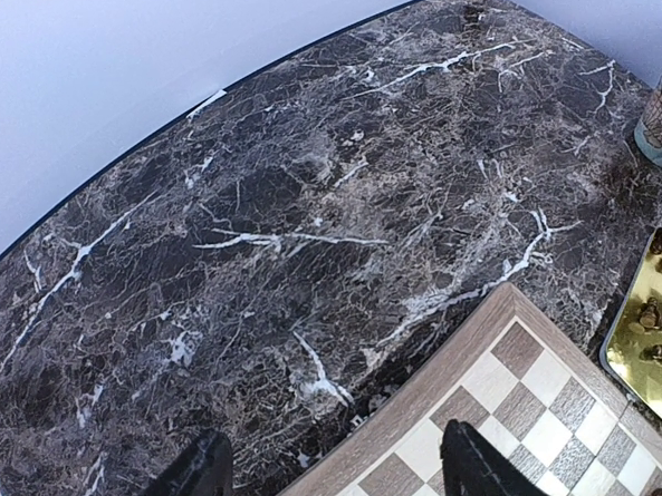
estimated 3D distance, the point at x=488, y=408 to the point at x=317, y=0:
0.515 metres
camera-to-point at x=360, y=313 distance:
0.293 metres
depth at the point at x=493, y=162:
0.354 metres
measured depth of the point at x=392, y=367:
0.272 metres
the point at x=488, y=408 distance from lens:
0.221 metres
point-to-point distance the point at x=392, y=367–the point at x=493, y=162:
0.226 metres
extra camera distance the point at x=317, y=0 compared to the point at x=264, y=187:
0.093 metres
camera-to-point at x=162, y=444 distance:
0.251 metres
